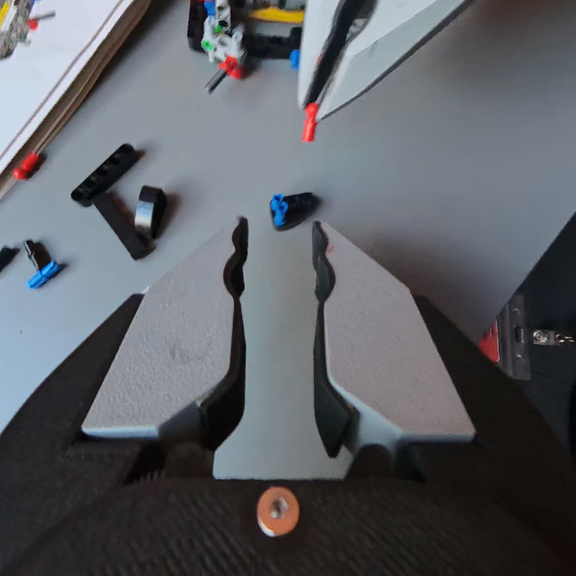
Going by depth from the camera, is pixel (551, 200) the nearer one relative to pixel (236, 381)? No.
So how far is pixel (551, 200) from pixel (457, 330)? Roughly 160 mm.
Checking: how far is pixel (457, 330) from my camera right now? Roughly 86 mm.
